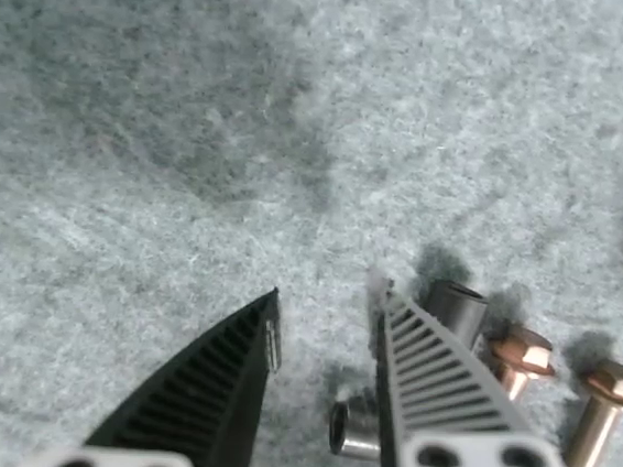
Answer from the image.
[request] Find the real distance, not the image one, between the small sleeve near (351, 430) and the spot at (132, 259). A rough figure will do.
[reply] around 83 mm
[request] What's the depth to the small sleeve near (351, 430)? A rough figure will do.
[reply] around 150 mm
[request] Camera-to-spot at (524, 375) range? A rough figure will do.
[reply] around 155 mm
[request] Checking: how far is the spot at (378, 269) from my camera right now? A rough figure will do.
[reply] around 155 mm
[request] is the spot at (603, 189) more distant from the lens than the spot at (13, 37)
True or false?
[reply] true
